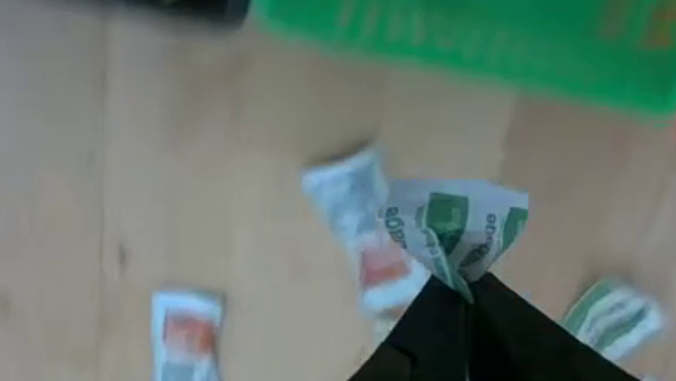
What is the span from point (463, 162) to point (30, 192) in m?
0.15

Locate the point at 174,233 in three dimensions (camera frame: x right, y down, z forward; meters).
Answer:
(-0.059, 0.016, 0.216)

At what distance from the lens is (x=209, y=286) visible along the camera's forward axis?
0.731 feet

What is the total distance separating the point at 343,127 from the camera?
7.80 inches

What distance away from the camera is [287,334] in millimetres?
229

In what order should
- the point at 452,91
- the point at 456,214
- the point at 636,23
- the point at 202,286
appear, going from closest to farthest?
the point at 456,214 → the point at 636,23 → the point at 452,91 → the point at 202,286

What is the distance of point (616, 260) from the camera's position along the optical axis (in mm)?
210

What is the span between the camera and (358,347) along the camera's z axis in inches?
9.05

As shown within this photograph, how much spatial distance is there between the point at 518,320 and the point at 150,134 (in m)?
0.16

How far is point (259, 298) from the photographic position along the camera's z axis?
0.22 meters

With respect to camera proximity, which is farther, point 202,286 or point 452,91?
point 202,286

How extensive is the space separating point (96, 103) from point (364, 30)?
0.350ft

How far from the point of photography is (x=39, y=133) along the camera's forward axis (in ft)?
0.67

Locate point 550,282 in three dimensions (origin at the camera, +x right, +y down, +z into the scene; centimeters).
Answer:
(8.5, 3.7, 21.5)

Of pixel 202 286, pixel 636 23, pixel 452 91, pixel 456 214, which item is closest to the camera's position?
pixel 456 214

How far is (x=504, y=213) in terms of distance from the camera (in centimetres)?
9.5

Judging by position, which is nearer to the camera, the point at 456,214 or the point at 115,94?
the point at 456,214

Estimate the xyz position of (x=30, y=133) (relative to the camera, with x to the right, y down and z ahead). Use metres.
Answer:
(-0.104, -0.020, 0.205)

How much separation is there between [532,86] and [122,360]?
19.3 centimetres

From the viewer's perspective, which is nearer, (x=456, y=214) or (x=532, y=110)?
(x=456, y=214)

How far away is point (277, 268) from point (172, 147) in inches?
2.29

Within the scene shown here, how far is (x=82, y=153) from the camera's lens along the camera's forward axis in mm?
206

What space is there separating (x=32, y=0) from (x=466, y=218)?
164 millimetres
